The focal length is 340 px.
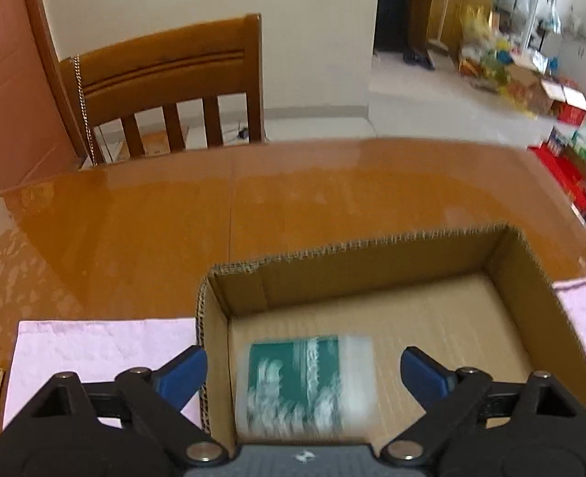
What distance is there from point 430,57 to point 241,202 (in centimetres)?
338.6

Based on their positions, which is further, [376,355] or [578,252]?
[578,252]

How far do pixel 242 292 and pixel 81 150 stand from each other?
2.142m

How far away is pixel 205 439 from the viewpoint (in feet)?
0.191

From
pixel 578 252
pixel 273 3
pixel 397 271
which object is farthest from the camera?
pixel 273 3

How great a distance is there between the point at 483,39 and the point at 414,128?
185.9cm

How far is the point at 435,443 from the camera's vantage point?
5.5 centimetres

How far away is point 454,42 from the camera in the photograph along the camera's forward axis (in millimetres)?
2863

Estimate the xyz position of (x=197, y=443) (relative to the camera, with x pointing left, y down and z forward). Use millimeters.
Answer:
(20, 40, 57)

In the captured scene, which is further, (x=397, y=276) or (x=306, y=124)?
(x=306, y=124)

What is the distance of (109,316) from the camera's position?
27.5cm

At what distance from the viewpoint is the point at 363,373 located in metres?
0.186

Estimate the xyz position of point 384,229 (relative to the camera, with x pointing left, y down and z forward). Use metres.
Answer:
(-0.093, -0.010, 0.340)

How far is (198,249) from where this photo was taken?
0.325 meters

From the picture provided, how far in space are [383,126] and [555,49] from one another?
3318 millimetres

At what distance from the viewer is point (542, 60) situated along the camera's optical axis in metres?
2.333

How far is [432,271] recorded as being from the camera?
0.268 m

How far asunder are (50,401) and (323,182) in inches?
13.95

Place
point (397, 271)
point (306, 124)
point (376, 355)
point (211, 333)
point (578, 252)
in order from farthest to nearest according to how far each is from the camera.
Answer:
point (306, 124)
point (578, 252)
point (397, 271)
point (376, 355)
point (211, 333)

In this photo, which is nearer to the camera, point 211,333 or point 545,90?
point 211,333

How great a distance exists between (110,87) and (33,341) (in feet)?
1.580

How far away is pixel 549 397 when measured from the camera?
71 mm

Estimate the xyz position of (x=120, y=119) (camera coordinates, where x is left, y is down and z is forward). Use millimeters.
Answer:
(339, -240, 583)
